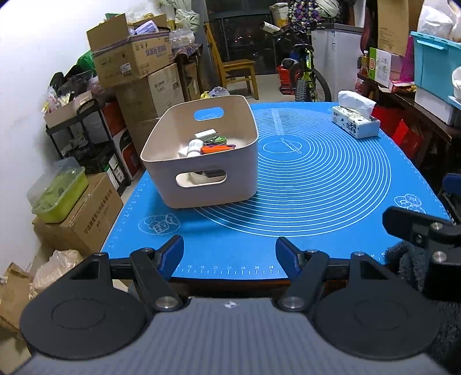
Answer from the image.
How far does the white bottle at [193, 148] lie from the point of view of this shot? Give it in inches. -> 17.7 in
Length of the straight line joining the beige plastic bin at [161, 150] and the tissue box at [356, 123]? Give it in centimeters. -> 49.9 cm
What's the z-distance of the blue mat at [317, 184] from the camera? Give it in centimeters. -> 40.1 cm
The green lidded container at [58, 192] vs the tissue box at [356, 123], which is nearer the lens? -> The tissue box
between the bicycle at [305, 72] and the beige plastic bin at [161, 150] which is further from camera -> The bicycle
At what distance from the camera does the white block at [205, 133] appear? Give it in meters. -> 0.530 m
